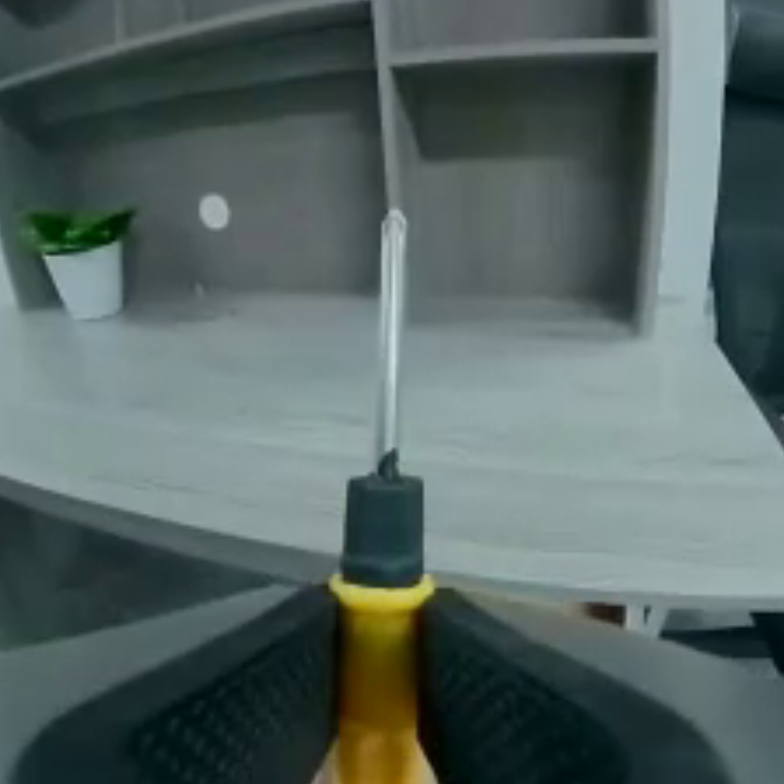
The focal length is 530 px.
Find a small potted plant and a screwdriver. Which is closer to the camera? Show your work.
Small potted plant: at (82, 246), depth: about 62.9 cm
Screwdriver: at (383, 582), depth: about 10.4 cm
Depths: 10.4 < 62.9
Answer: screwdriver
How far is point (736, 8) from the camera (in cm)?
71.3
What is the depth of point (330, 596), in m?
0.102
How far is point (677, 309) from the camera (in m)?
0.560
